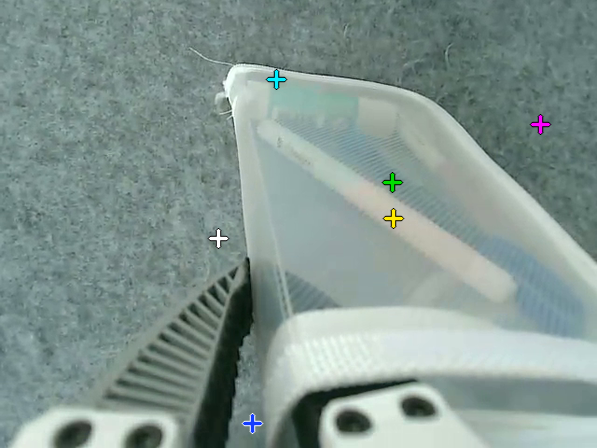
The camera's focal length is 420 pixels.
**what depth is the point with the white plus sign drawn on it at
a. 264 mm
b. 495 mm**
a.

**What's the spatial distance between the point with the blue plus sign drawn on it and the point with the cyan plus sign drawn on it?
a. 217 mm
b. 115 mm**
a.

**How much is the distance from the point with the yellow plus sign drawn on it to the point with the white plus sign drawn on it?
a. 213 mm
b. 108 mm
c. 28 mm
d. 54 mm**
b.

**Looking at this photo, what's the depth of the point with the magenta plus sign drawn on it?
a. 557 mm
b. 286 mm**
b.

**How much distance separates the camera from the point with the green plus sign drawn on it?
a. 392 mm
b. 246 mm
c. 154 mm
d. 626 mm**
b.

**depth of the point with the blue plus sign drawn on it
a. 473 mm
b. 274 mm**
b.

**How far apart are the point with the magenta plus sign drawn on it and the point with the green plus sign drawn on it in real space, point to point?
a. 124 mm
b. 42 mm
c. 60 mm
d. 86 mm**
a.

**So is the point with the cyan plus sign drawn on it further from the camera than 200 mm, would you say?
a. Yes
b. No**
a.

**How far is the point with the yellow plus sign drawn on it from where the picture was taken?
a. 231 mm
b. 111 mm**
a.

